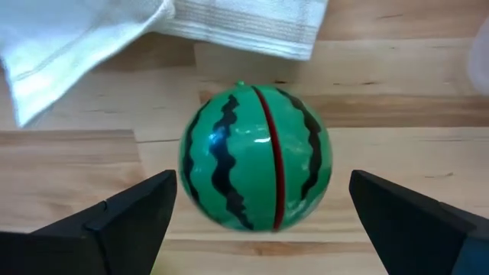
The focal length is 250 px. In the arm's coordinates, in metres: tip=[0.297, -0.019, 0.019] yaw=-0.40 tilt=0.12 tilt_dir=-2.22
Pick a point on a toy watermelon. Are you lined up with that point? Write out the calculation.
Toy watermelon: pixel (256, 159)
Where the gripper would land: (269, 182)
Error right in the image ≈ -0.006 m
Error up in the image ≈ 0.026 m
Image right, in the arm's axes = (cos(yaw), sin(yaw)) = (cos(-0.40), sin(-0.40)) = (0.921, -0.389)
Image up, in the arm's axes = (-sin(yaw), cos(yaw)) = (0.389, 0.921)
Move = error right × image right + error up × image up = -0.006 × (0.921, -0.389) + 0.026 × (0.389, 0.921) = (0.005, 0.026) m
New position = tip + move = (0.297, -0.019) + (0.005, 0.026) = (0.302, 0.007) m
Distance to move = √(0.005² + 0.026²) = 0.026 m
Lined up (within 0.02 m)? 0.026 ≥ 0.02, so no
